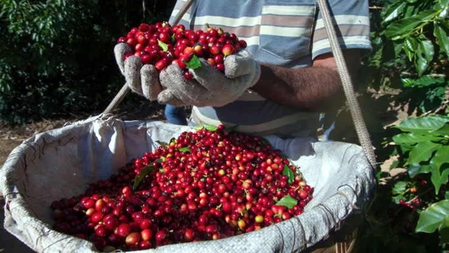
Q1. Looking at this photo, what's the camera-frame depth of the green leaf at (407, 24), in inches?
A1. 43.8in.

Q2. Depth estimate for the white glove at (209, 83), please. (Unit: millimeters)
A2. 894mm.

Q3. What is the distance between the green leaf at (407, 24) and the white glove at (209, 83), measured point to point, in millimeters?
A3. 442mm.

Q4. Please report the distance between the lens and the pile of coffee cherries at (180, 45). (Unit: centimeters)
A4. 97.6cm.

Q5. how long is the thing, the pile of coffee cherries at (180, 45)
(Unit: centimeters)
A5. 20.8cm.

